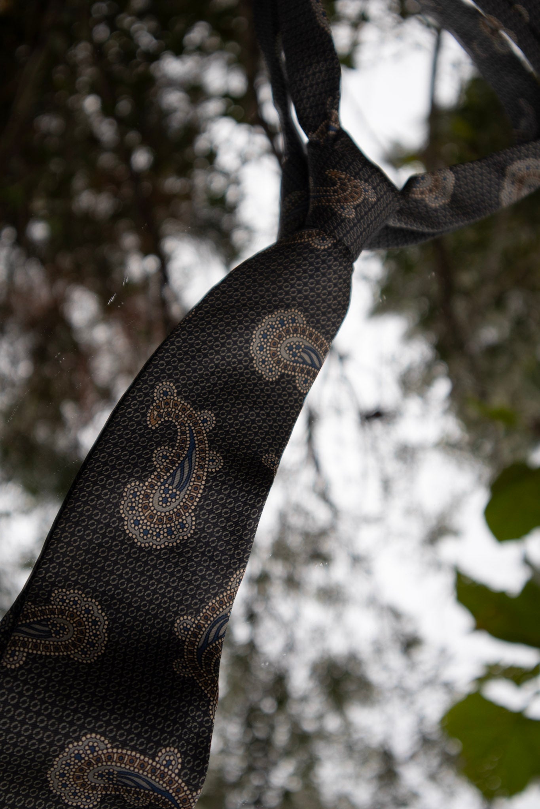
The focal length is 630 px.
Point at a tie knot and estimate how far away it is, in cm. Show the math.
Location: (345, 190)
Edge pixels: (321, 128), (365, 240)
Apparent size = √((365 - 321)² + (240 - 128)²) = 120 px
True size ≈ 4.0 cm
Distance = focal length × true size / apparent size = 630 × 4.0 / 120 = 21.0 cm
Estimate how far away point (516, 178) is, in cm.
24.6
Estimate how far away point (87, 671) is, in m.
0.156
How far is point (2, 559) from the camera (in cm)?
26.1
